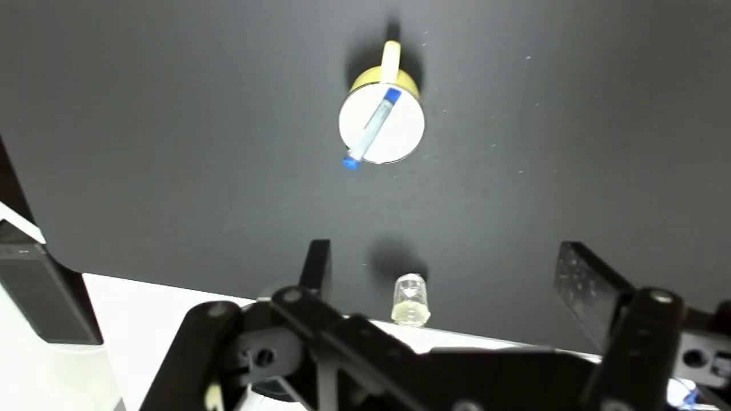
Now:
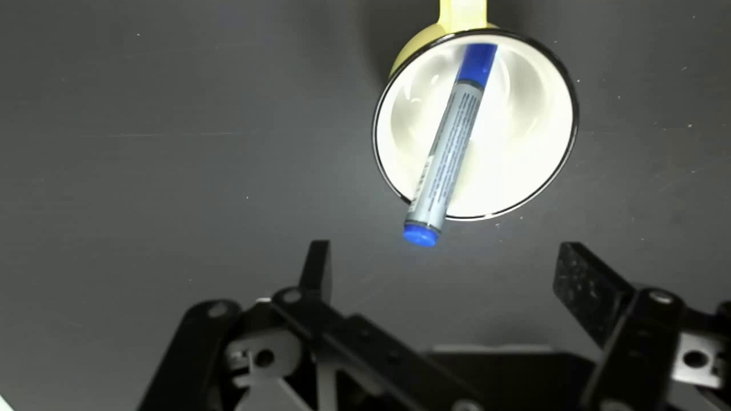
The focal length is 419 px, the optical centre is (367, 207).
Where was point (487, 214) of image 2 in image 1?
[389, 158]
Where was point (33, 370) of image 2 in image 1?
[77, 213]
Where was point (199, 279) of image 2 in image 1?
[218, 170]
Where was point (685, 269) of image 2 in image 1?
[493, 218]
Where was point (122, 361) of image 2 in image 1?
[146, 217]
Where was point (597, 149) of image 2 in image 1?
[456, 143]
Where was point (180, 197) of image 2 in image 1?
[224, 117]
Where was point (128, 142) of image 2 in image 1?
[203, 78]
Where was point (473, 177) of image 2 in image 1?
[386, 139]
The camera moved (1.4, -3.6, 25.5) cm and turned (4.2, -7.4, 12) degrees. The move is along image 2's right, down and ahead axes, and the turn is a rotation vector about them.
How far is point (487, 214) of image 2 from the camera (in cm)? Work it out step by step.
Same point in image 1: (389, 158)
Lens distortion: small
With the camera's turn undone = (389, 158) rotated by (-4.2, 7.4, -12) degrees = (436, 179)
Parallax in x = 436 − 487 = -51 px
Pixels from centre = 436 − 367 = 69 px
Depth = (focal length × move right − pixels from centre × move ahead) ÷ parallax = (419 × 1.4 − 69 × 25.5) ÷ (-51) = (586.6 − 1759.5) ÷ (-51) = -1172.9 ÷ (-51) = 23.0 cm
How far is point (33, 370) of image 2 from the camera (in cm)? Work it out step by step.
Same point in image 1: (77, 213)
Lens distortion: small
With the camera's turn undone = (77, 213) rotated by (-4.2, 7.4, -12) degrees = (158, 293)
Parallax in x = 158 − 33 = 125 px
Pixels from centre = 158 − 367 = -209 px
Depth = (focal length × move right − pixels from centre × move ahead) ÷ parallax = (419 × 1.4 − (-209) × 25.5) ÷ 125 = (586.6 − (-5329.5)) ÷ 125 = 5916.1 ÷ 125 = 47.3 cm
